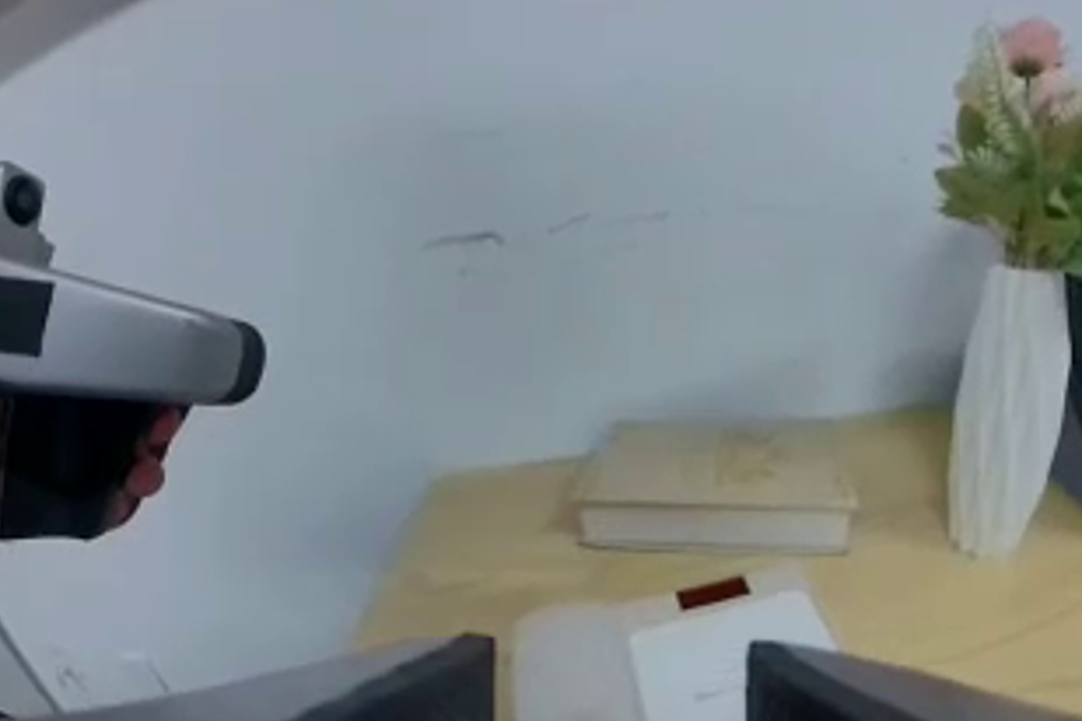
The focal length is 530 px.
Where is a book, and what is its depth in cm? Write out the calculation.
Pixel: (691, 488)
Edges: (576, 488), (852, 488)
Span in the image = 852 - 576 = 276 px
True span: about 22.5 cm
Distance from the camera = focal length * true span / span in the image = 530 * 22.5 / 276 = 43.2 cm
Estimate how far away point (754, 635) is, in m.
0.249
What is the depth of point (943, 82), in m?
0.481
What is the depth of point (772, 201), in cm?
51.8
